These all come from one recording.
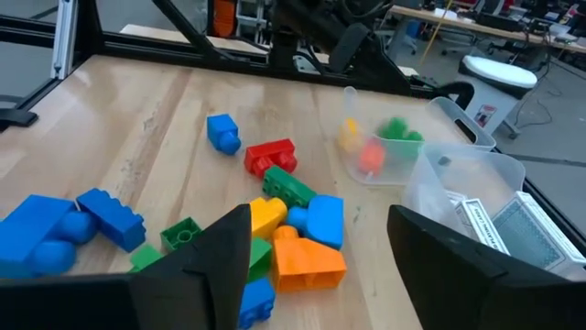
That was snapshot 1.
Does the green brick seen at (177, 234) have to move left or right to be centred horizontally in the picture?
right
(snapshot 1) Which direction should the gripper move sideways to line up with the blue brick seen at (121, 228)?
left
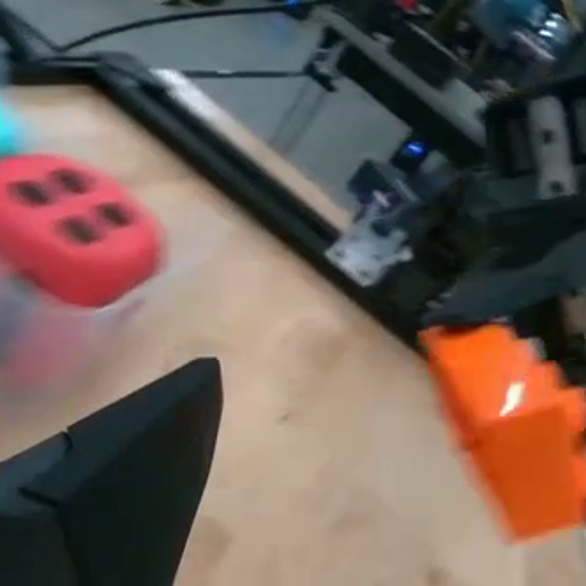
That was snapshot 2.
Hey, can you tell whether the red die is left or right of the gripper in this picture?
left
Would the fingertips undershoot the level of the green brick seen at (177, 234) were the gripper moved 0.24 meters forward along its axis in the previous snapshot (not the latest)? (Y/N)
N
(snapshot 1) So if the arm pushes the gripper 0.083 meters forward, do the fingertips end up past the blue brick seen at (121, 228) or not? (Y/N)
N
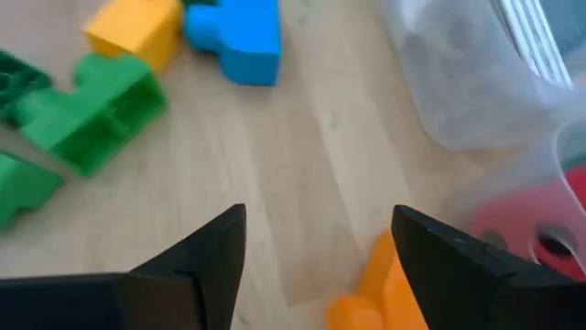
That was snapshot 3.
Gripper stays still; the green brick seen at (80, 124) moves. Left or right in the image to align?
right
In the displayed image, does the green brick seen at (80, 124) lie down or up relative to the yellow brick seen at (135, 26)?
down
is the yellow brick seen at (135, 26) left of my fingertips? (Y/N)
Y
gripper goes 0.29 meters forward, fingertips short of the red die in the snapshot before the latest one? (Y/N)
N
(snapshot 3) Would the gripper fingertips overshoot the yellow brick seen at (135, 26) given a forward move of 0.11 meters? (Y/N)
Y
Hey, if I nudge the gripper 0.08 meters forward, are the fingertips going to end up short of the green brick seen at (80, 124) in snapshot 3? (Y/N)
N
